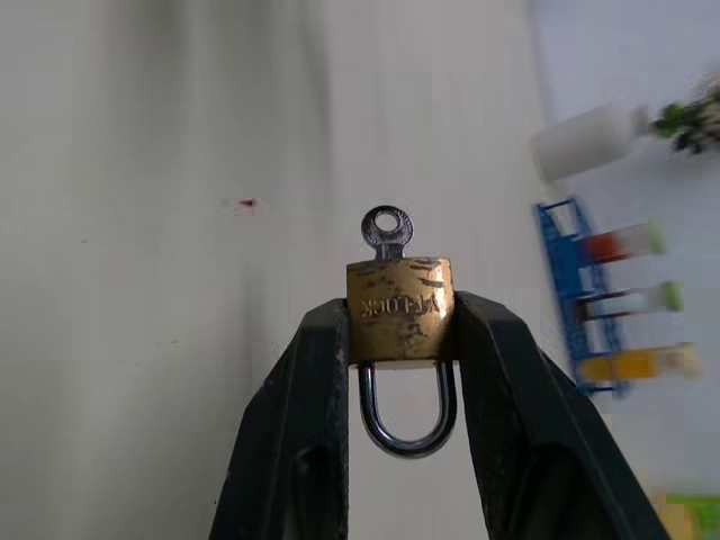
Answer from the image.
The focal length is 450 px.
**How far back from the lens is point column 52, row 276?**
About 11.1 centimetres

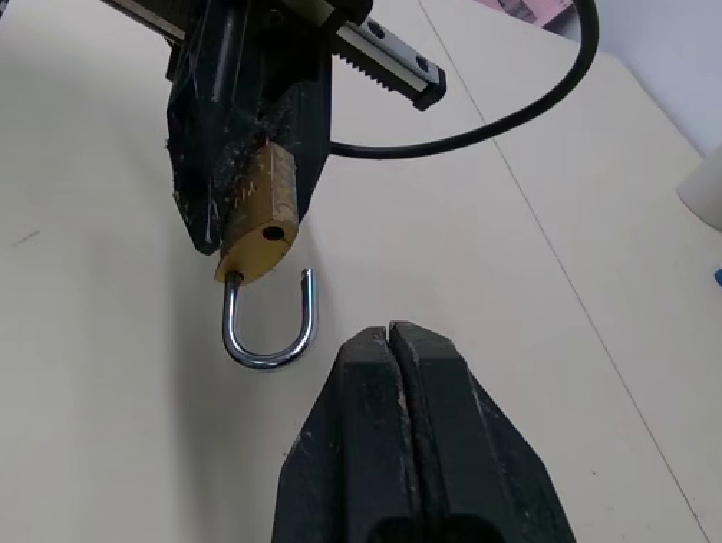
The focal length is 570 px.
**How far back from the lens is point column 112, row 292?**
About 24.0 centimetres

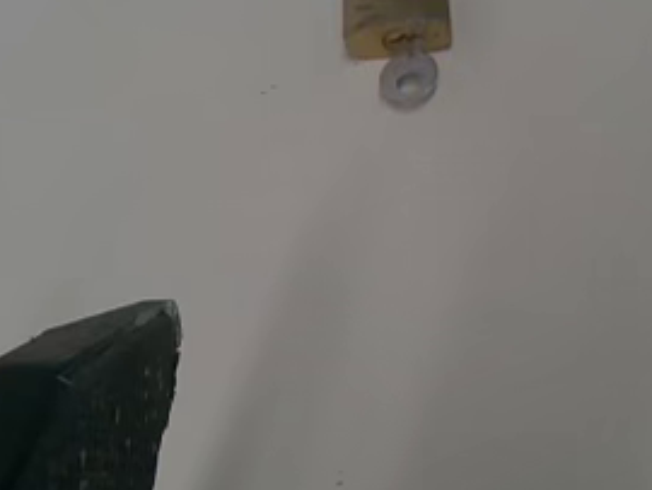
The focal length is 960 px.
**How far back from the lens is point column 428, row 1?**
About 20.0 centimetres

